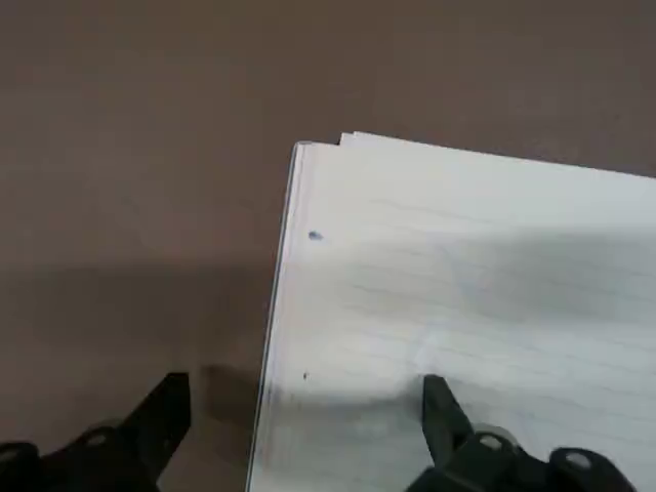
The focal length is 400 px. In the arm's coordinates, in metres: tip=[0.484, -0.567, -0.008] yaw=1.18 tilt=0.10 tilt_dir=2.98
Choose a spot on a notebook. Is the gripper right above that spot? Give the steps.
Notebook: at (495, 274)
Where the gripper would land: (308, 380)
Error right in the image: about 0.068 m
Error up in the image: about 0.042 m
Image right, in the arm's axes = (cos(yaw), sin(yaw)) = (cos(1.18), sin(1.18)) = (0.381, 0.925)
Image up, in the arm's axes = (-sin(yaw), cos(yaw)) = (-0.925, 0.381)
Move = error right * image right + error up * image up = 0.068 * (0.381, 0.925) + 0.042 * (-0.925, 0.381) = (-0.013, 0.079) m
New position = tip + move = (0.484, -0.567) + (-0.013, 0.079) = (0.471, -0.488) m
Distance to move = sqrt((-0.013)^2 + 0.079^2) = 0.080 m
Lined up (within 0.02 m)? 0.080 >= 0.02, so no
